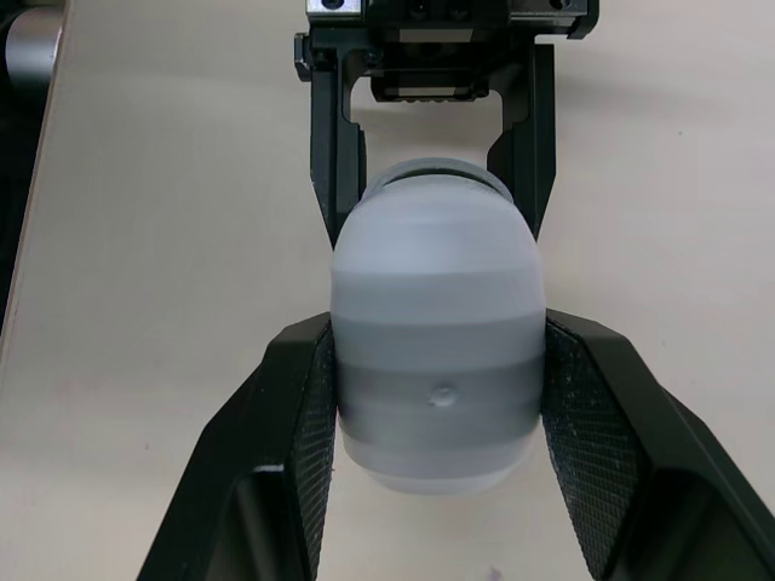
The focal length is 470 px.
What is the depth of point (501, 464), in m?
0.087
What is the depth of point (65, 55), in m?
0.206
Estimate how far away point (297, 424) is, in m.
0.062
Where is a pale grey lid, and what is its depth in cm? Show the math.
Location: (436, 352)
Opposite edges: (332, 324), (545, 324)
Span in pixels = 545 - 332 = 213 px
Physical span ≈ 3.9 cm
Distance = focal length × physical span / span in pixels = 470 × 3.9 / 213 = 8.6 cm
